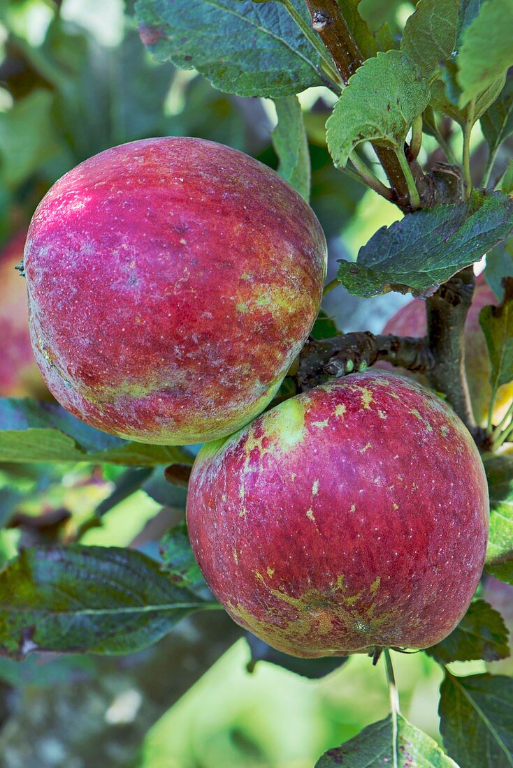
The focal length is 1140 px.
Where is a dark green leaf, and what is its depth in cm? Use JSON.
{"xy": [382, 749], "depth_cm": 33.4}
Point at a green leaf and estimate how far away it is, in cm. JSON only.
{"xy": [377, 106], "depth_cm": 27.8}
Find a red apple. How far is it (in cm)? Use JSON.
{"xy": [170, 288], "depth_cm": 27.7}
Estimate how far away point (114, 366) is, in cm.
28.3
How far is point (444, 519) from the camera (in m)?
0.29
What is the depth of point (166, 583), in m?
0.40
